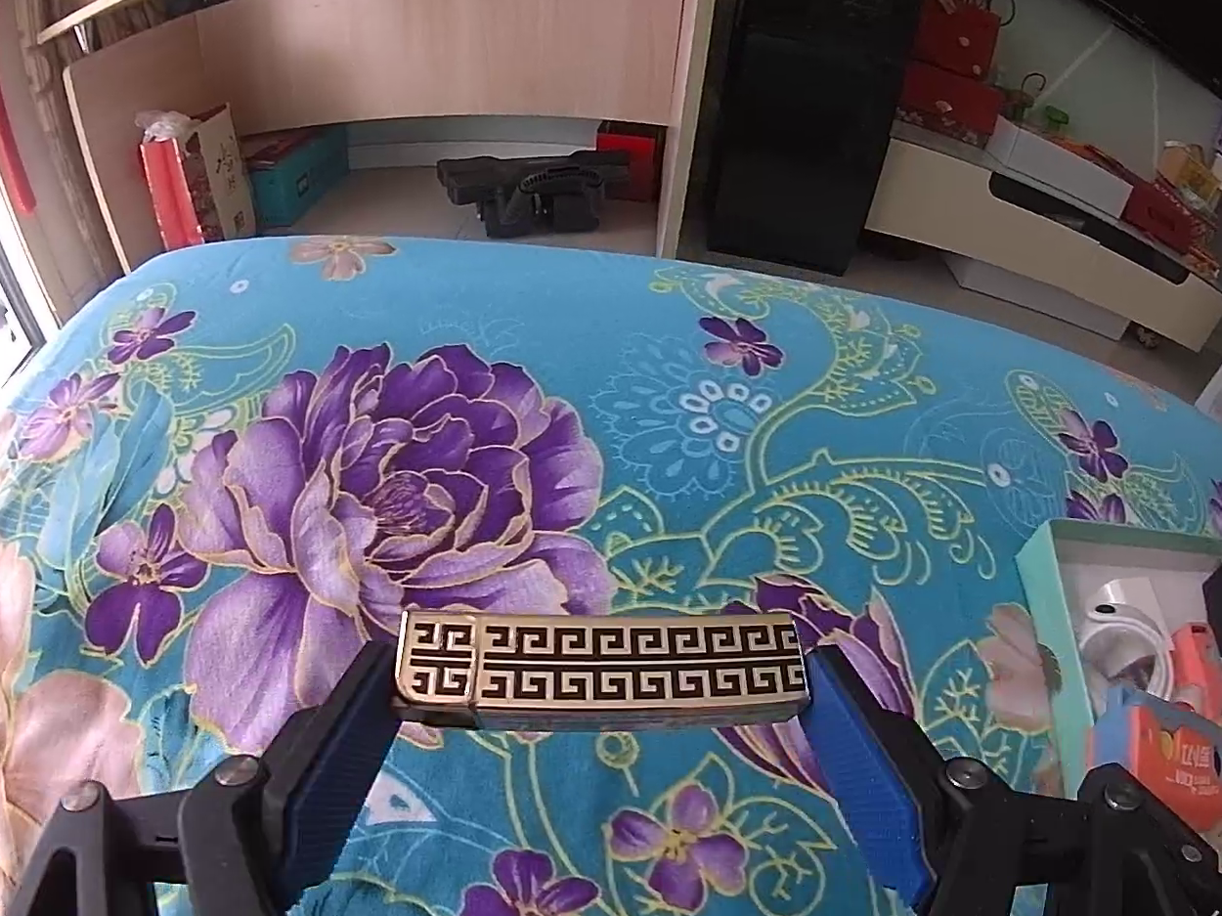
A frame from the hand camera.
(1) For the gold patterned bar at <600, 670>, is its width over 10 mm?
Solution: yes
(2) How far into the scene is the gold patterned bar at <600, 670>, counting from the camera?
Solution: Estimated at 0.11 m.
